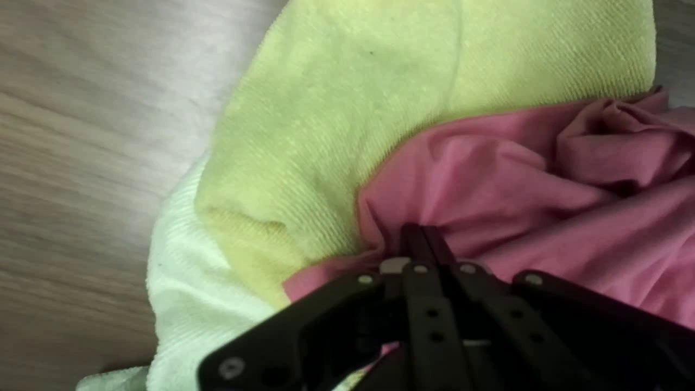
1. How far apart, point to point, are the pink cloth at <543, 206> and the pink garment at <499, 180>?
2.3 centimeters.
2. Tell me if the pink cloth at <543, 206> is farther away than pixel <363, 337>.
Yes.
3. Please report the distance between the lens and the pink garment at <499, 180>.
16.8 centimeters.
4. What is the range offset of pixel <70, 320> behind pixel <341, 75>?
5.3 centimeters.
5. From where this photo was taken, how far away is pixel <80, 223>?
20.7 centimeters.
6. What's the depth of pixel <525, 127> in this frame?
17.9 centimeters.
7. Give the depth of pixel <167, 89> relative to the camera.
19.4 centimeters.
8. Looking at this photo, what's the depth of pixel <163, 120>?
19.8 centimeters.
